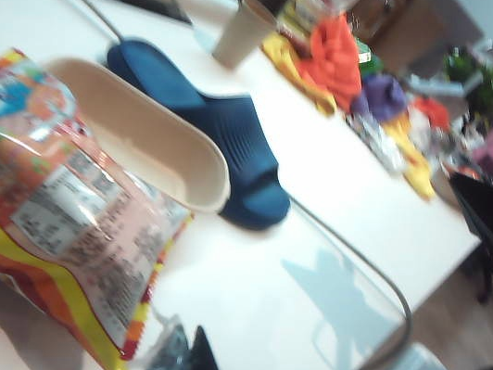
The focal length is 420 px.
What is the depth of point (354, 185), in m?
0.717
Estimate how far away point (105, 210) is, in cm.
23.1
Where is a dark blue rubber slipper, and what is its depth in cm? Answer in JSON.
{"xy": [259, 203], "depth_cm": 44.8}
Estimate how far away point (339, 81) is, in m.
0.919
